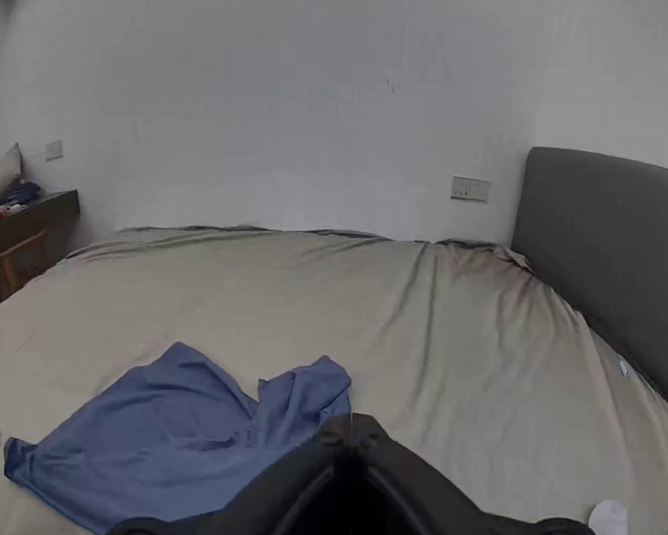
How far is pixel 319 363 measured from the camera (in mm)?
560

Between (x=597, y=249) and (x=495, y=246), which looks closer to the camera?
(x=597, y=249)

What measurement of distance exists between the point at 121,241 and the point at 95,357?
869 millimetres

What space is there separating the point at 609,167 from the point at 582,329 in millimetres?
498

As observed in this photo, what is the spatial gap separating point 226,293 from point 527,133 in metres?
1.36

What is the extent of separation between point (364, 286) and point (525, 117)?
1065 millimetres

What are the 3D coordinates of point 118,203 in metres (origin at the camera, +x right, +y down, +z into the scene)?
(-1.094, -0.344, 1.304)

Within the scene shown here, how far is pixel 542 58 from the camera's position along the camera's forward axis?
0.96 metres

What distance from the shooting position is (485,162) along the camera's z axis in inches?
46.55

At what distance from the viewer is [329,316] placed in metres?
0.72

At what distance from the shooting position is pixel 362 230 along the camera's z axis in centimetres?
133.1

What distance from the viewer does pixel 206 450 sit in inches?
14.49

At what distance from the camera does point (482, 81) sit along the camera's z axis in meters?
1.04

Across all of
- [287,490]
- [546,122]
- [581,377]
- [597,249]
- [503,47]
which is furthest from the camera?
[546,122]

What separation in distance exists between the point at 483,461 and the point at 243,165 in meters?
1.29

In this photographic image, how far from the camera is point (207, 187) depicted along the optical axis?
1.27 meters

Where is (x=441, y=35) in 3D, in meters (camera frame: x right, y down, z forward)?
(0.419, -0.961, 0.981)

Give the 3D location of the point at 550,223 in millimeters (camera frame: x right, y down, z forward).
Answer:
(814, -181, 964)

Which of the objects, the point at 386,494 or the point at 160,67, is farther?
the point at 160,67

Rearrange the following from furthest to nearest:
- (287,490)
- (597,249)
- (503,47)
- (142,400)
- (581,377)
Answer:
(503,47) > (597,249) > (581,377) > (142,400) > (287,490)

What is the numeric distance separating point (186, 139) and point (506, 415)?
1463 millimetres

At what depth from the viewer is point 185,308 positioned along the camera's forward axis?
0.72 meters
